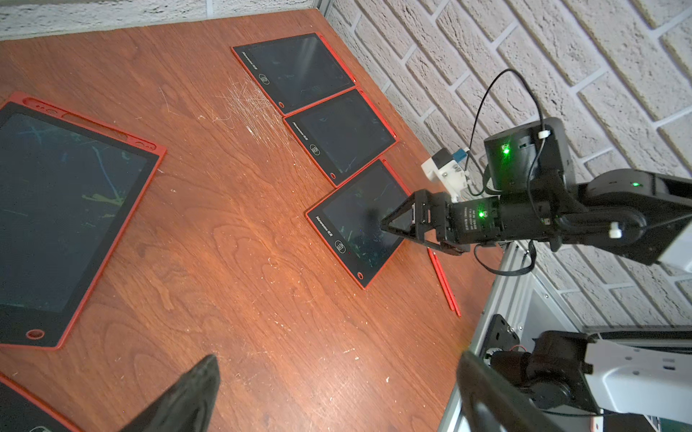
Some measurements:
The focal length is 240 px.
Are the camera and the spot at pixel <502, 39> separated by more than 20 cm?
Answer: yep
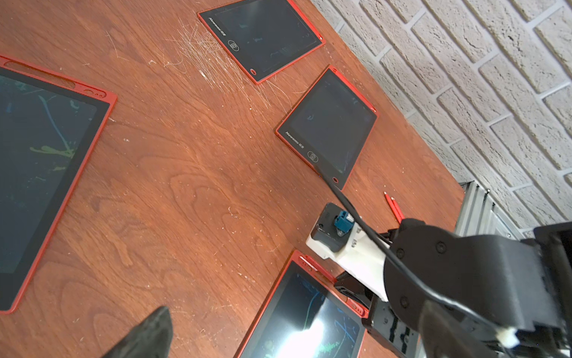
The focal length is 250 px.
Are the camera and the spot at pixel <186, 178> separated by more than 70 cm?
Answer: nope
